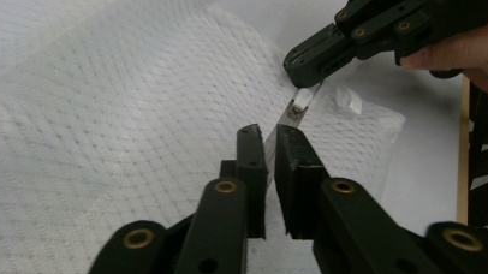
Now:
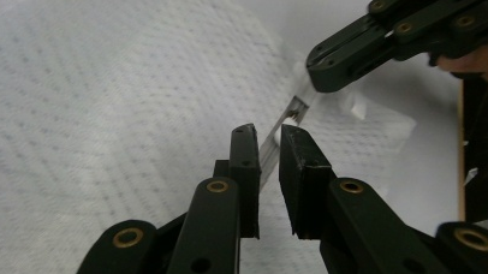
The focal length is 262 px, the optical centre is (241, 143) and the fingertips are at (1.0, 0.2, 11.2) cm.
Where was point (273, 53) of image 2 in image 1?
[270, 63]
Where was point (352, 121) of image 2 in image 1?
[350, 118]
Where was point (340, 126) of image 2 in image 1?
[339, 123]
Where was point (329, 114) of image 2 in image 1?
[328, 113]
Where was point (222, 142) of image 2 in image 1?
[232, 140]
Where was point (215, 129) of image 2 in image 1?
[226, 128]
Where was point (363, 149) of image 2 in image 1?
[360, 146]
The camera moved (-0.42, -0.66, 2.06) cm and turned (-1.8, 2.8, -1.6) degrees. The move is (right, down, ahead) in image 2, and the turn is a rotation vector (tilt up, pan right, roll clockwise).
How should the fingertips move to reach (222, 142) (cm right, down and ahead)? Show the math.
Same point in image 1: (232, 140)
Lens distortion: small
Without the rotation = (232, 140) rotated by (1.8, -2.8, 1.6) degrees = (219, 131)
Shift in y = 131 - 142 = -11 px
Pixels from centre = 131 - 143 = -12 px
Depth = (focal length · move down - pixels from centre · move ahead) / shift = (262 · (-0.66) - (-12) · 2.06) / (-11) = (-172.92 - (-24.72)) / (-11) = -148.2 / (-11) = 13.5 cm
Right of the camera = (x - centre x) · depth / focal length = (222 - 241) · 13.5 / 262 = -1.0 cm
Down from the camera = (y - centre y) · depth / focal length = (142 - 143) · 13.5 / 262 = -0.1 cm
From the fingertips = (right, down, depth) - fingertips = (-1.0, -0.1, 13.5) - (1.0, 0.2, 11.2) = (-2.0, -0.3, 2.3) cm
If I closed now, would that point be between the fingertips? no
